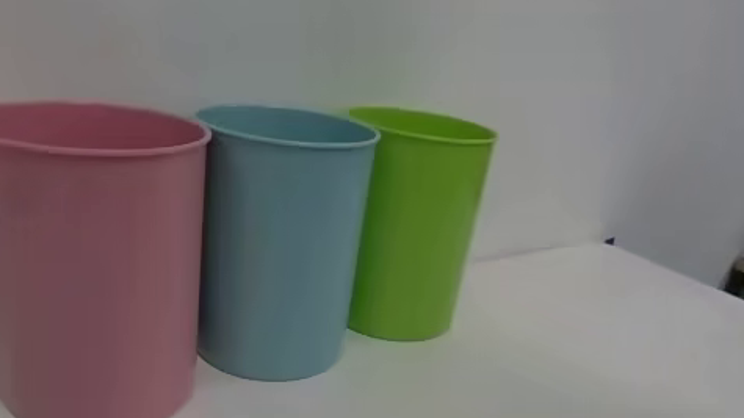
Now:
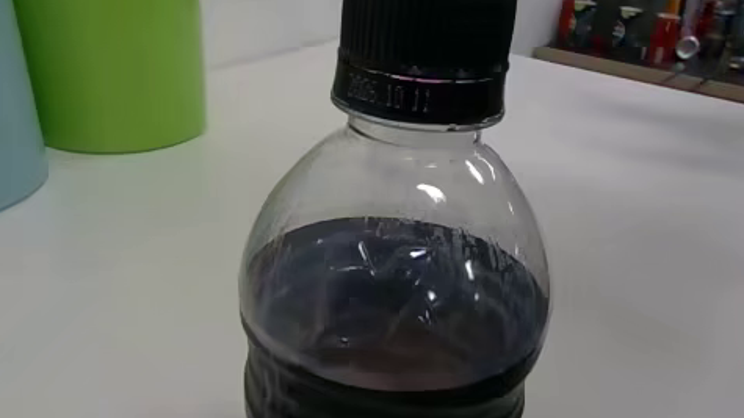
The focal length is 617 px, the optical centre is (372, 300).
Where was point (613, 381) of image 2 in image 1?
out of view
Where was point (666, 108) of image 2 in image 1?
out of view
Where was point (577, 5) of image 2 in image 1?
out of view
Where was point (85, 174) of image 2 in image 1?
[368, 350]
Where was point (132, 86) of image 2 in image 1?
[415, 295]
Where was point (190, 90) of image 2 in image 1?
[451, 299]
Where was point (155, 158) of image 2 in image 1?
[416, 346]
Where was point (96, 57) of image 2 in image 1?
[398, 273]
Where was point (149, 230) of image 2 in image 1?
[414, 412]
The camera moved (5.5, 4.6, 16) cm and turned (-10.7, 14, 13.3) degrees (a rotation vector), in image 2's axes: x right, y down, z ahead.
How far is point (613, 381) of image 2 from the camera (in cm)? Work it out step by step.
Same point in image 1: out of view, so can't triangulate
Depth ≈ 30.1 cm
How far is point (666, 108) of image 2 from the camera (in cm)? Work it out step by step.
Same point in image 1: out of view, so can't triangulate
Depth ≈ 69.9 cm
